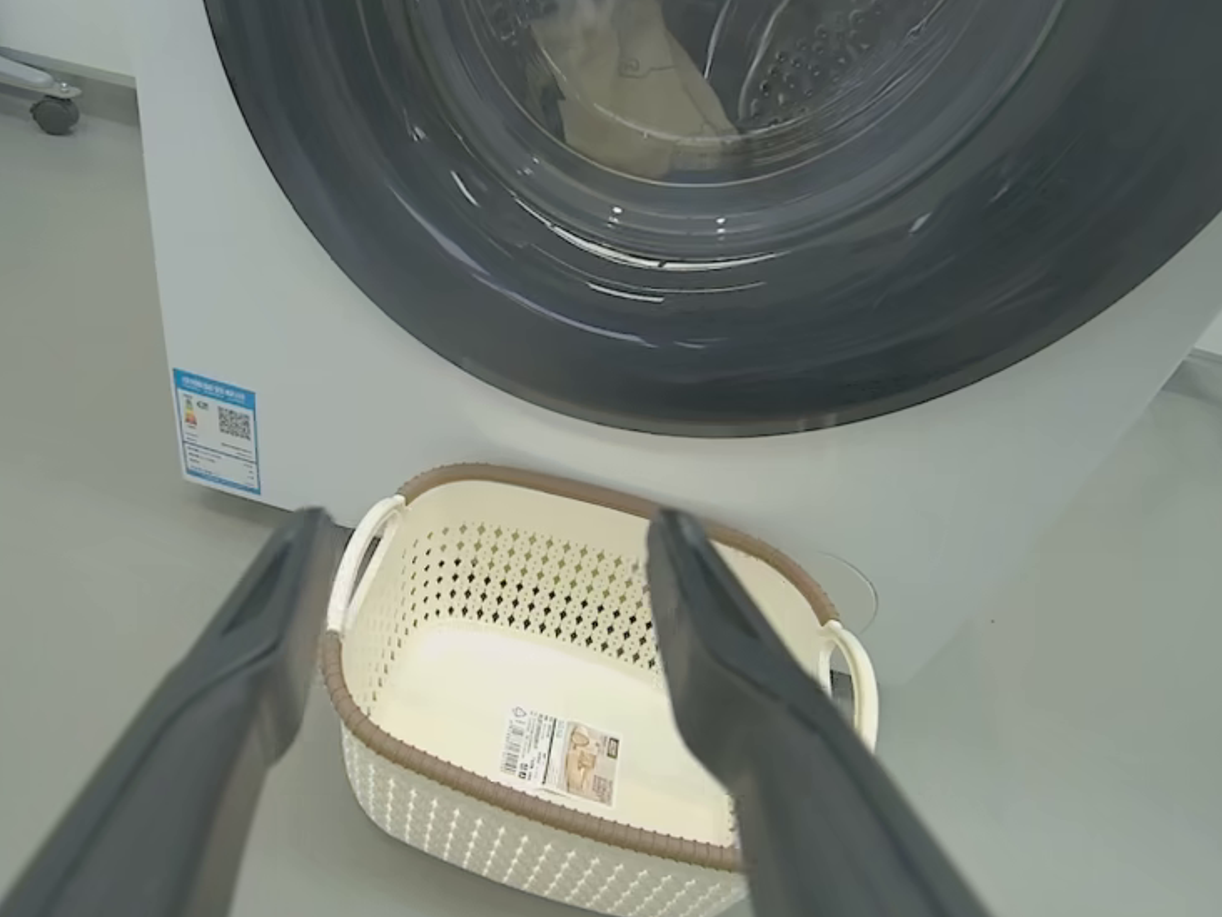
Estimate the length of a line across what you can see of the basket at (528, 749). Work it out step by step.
True span ≈ 26.0 cm
Endpoints: (456, 467), (568, 902)
Span in the image = √((568 - 456)² + (902 - 467)²) = 449 px
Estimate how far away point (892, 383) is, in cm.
40.3
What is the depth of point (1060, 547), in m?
0.804
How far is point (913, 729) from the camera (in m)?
0.609
